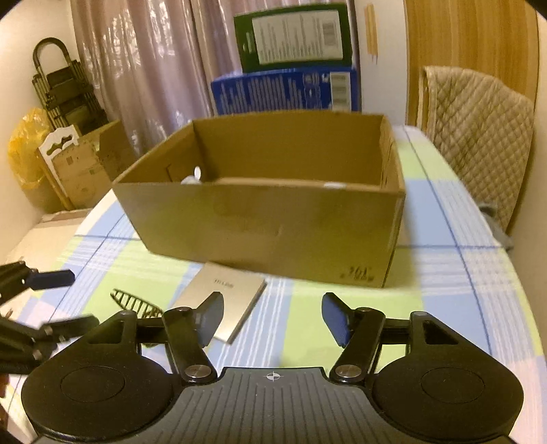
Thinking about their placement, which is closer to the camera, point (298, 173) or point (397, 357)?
point (397, 357)

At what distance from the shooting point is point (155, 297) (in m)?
0.302

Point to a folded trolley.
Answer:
(65, 85)

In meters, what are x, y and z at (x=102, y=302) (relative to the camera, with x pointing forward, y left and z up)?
(0.303, 0.246, -0.095)

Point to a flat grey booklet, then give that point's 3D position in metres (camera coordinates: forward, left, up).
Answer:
(236,290), at (0.286, 0.041, -0.062)

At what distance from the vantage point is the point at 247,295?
0.279 m

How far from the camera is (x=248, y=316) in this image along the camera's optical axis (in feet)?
0.877

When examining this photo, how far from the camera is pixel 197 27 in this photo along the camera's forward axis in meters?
1.035

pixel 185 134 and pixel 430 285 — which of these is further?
pixel 185 134

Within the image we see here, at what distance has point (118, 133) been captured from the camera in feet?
3.479

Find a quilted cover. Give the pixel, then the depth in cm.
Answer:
[479,137], 49.2 cm

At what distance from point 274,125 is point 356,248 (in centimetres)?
25.4

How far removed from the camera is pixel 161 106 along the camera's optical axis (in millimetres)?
1453

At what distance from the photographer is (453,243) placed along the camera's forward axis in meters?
0.291

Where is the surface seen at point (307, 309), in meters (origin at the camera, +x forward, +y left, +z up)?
(0.264, -0.037, -0.077)

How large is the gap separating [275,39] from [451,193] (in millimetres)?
412

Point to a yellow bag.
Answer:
(24, 150)

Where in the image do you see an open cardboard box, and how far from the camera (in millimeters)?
[267,225], 244 millimeters

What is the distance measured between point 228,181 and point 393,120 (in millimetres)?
598

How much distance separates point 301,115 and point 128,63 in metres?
1.655

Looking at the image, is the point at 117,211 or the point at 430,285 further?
the point at 117,211

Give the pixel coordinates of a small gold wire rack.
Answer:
(133, 302)

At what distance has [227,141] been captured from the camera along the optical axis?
43.2 cm
